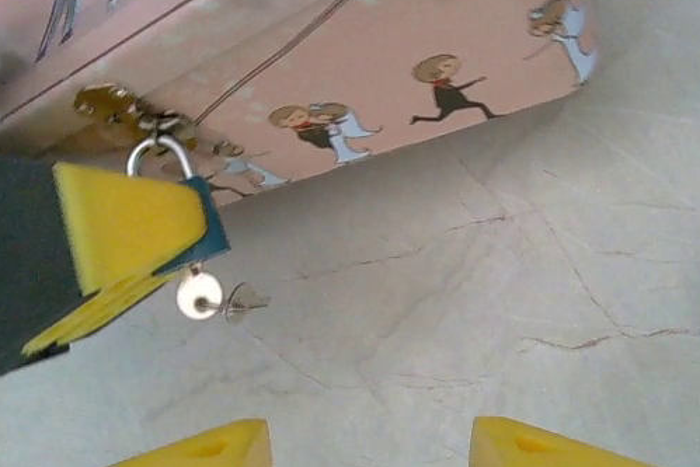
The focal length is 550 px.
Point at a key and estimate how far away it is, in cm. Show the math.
Position in the image: (202, 295)
Edges: (183, 313), (216, 279)
Apparent size = √((216 − 183)² + (313 − 279)²) = 47 px
True size ≈ 1.5 cm
Depth = focal length × true size / apparent size = 550 × 1.5 / 47 = 17.6 cm
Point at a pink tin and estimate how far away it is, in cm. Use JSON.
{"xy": [451, 27], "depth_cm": 13.4}
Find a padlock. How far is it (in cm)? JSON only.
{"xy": [157, 157], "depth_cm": 17.8}
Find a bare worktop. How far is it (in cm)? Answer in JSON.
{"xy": [619, 292], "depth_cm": 18.3}
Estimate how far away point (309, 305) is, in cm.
25.4
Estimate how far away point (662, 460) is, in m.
0.17
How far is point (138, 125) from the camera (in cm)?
16.8
